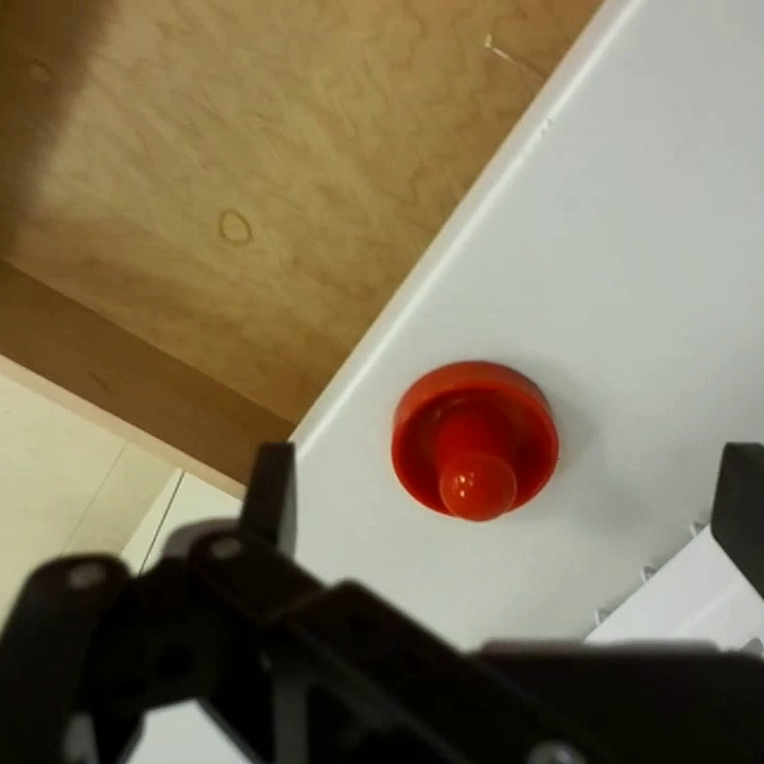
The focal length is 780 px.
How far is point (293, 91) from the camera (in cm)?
45.5
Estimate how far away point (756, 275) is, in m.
0.32
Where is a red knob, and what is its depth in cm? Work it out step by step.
Pixel: (475, 436)
Opposite edges: (393, 441), (557, 441)
Apparent span = 557 − 393 = 164 px
Real span ≈ 7.3 cm
Distance from the camera = focal length × real span ÷ apparent span = 780 × 7.3 ÷ 164 = 34.7 cm
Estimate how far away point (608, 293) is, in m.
0.33
